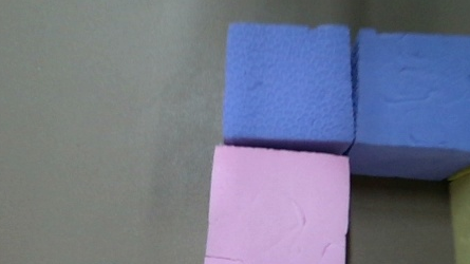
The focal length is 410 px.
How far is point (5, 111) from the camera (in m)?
0.25
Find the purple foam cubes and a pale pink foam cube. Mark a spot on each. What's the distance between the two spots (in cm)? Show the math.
Purple foam cubes: pixel (289, 87), depth ≈ 18.8 cm
Pale pink foam cube: pixel (276, 229), depth ≈ 17.0 cm
Offset across the image ≈ 6.2 cm
Depth offset = 18.8 - 17.0 = 1.8 cm
Straight-line distance = sqrt(offset across the image^2 + depth offset^2) = sqrt(6.2^2 + 1.8^2) = 6.5 cm
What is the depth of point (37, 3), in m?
0.27
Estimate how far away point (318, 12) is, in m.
0.27
